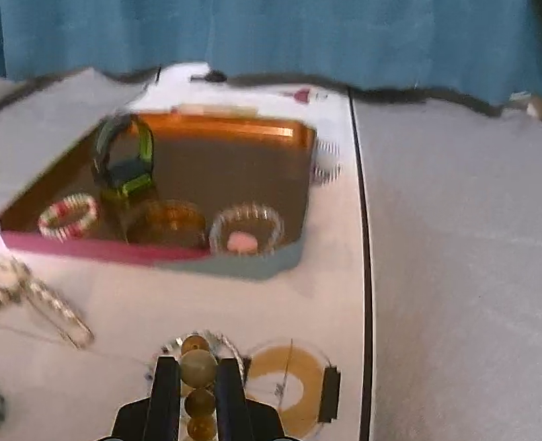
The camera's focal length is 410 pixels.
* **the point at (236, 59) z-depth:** 0.57 m
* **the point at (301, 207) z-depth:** 0.32 m
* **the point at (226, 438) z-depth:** 0.08 m
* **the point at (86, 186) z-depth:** 0.35 m
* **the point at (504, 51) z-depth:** 0.49 m
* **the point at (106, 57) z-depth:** 0.62 m
